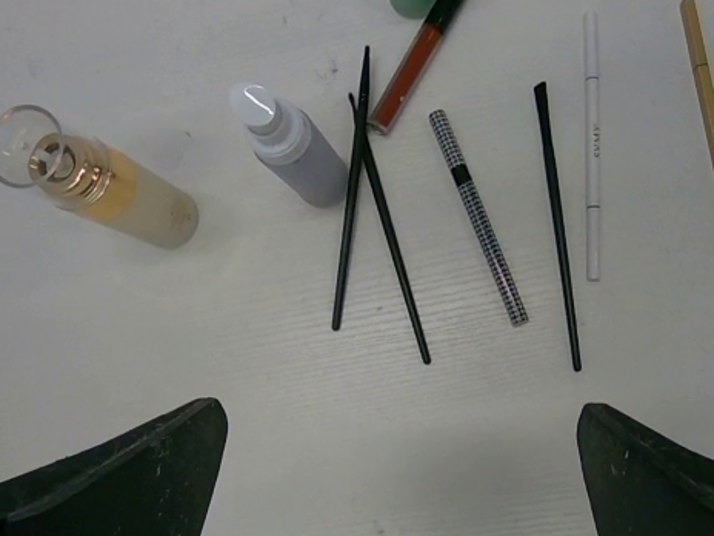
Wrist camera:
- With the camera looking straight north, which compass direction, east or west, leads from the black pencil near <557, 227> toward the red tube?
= west
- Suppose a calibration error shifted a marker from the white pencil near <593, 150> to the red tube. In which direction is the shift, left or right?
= left
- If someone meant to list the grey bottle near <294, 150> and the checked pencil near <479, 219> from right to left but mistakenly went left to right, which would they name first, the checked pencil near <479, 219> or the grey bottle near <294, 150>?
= the grey bottle
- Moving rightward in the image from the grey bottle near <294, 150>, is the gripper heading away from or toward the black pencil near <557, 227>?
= toward
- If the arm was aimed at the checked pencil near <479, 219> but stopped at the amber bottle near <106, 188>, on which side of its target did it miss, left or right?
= left
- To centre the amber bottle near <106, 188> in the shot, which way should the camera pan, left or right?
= left
